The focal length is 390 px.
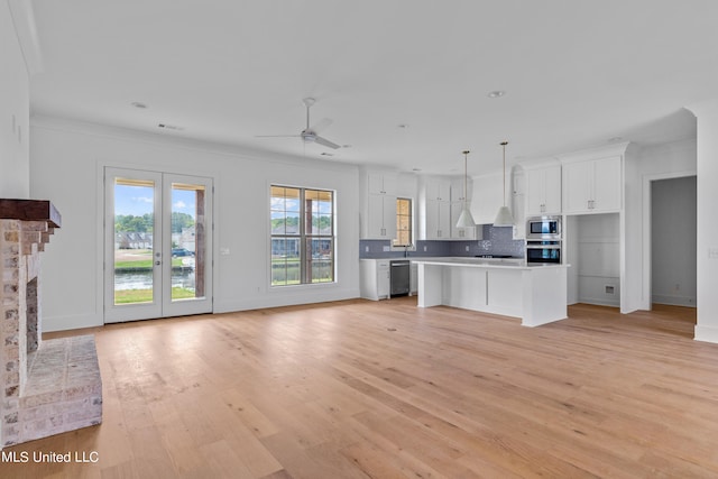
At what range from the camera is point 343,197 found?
8086 millimetres

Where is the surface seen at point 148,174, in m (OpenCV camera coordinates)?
(-3.14, -0.97, 5.87)

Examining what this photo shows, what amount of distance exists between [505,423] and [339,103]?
364cm

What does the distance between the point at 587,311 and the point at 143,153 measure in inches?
298

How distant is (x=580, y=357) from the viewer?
157 inches

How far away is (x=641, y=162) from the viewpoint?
6.66 metres

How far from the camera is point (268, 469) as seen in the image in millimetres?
2055

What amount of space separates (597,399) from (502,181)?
6.40 metres

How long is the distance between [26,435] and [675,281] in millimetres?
9259

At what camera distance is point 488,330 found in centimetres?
519

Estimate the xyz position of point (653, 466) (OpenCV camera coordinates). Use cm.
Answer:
(155, 119, 206)

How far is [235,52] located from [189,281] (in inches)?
158

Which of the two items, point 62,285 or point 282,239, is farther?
point 282,239

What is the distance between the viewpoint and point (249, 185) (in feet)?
22.4

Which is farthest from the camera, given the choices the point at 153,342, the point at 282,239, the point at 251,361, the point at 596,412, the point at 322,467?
the point at 282,239

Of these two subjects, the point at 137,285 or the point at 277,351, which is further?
the point at 137,285

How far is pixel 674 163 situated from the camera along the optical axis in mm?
6285

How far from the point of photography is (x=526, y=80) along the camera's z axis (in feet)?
12.9

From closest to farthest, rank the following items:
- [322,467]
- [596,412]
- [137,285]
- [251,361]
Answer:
1. [322,467]
2. [596,412]
3. [251,361]
4. [137,285]

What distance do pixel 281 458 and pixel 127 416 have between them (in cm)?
125

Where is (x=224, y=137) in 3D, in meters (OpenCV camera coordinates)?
(-2.05, -1.56, 6.03)

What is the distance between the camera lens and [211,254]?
639cm

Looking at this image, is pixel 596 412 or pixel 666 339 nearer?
pixel 596 412
